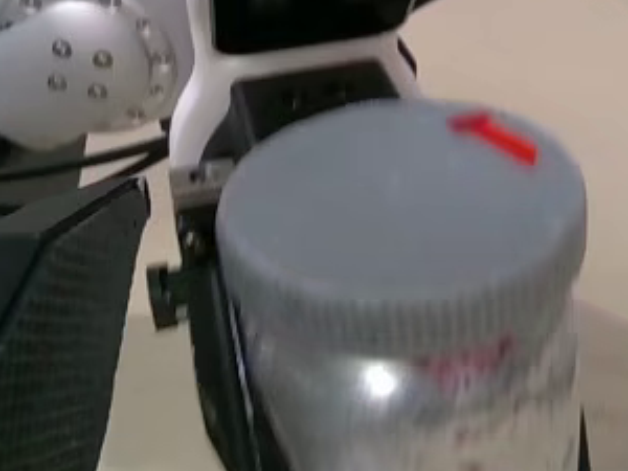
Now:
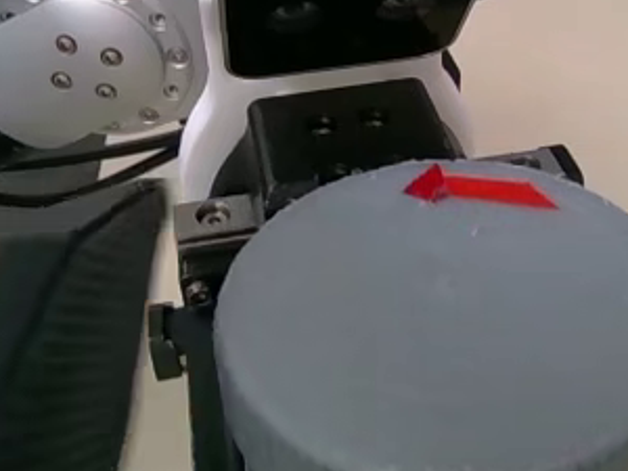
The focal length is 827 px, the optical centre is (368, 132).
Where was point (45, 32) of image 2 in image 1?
[42, 38]
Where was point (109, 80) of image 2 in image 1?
[101, 81]
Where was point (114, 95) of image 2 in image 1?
[104, 94]
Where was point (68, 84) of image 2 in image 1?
[62, 86]
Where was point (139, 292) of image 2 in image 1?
on the gripper
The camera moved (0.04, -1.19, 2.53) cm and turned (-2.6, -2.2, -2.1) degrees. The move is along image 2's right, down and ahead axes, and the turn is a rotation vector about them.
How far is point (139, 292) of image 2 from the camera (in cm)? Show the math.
Same point in image 1: it moves with the camera, so can't triangulate
Estimated depth ~ 9.1 cm
